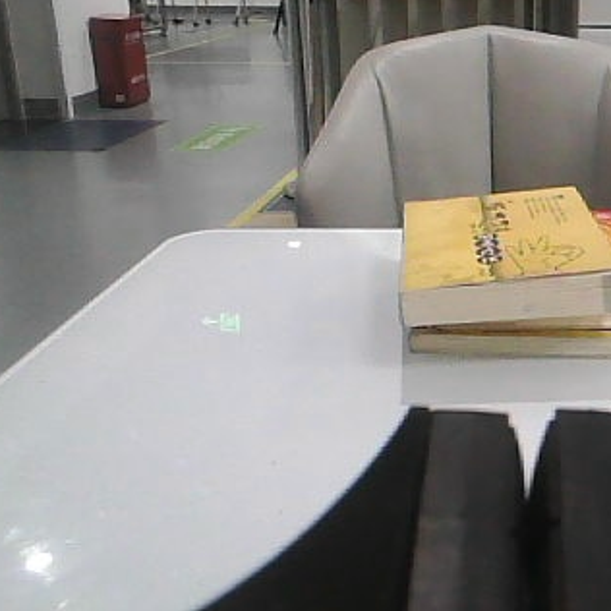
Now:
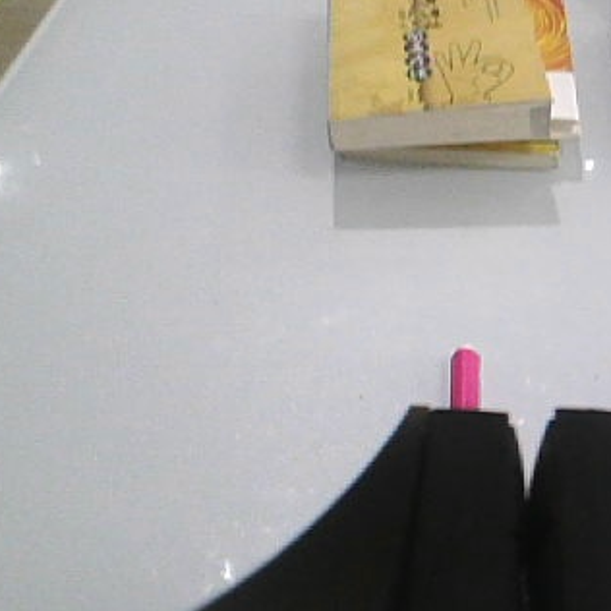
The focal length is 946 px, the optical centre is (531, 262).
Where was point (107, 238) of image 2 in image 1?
[166, 416]
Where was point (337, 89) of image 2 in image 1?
[409, 273]
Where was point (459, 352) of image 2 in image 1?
hidden
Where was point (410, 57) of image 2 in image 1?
[481, 249]
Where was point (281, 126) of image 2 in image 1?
[351, 331]
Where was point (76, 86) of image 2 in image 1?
[155, 308]
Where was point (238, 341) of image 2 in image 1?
[294, 495]
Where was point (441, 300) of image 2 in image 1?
hidden
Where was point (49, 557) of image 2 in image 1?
out of view
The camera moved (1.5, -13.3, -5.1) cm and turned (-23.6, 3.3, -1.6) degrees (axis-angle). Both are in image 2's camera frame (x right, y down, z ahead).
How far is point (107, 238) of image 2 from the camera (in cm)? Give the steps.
Same point in image 1: (166, 416)
Lens distortion: small
With the camera's turn undone = (166, 416) rotated by (23.6, -3.3, 1.6) degrees = (94, 7)
Disparity in y = 7 − 238 = -231 px
Pixels from centre = 7 − 262 = -255 px
Depth = (focal length × move down − pixels from centre × move ahead) / disparity = (946 × (-13.3) − (-255) × (-5.1)) / (-231) = (-12581.8 − 1300.5) / (-231) = -13882.3 / (-231) = 60.1 cm
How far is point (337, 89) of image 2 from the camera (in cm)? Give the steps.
Same point in image 1: (409, 273)
Lens distortion: small
With the camera's turn undone = (409, 273) rotated by (23.6, -3.3, 1.6) degrees = (345, -145)
Disparity in y = -145 − 89 = -234 px
Pixels from centre = -145 − 262 = -407 px
Depth = (focal length × move down − pixels from centre × move ahead) / disparity = (946 × (-13.3) − (-407) × (-5.1)) / (-234) = (-12581.8 − 2075.7) / (-234) = -14657.5 / (-234) = 62.6 cm
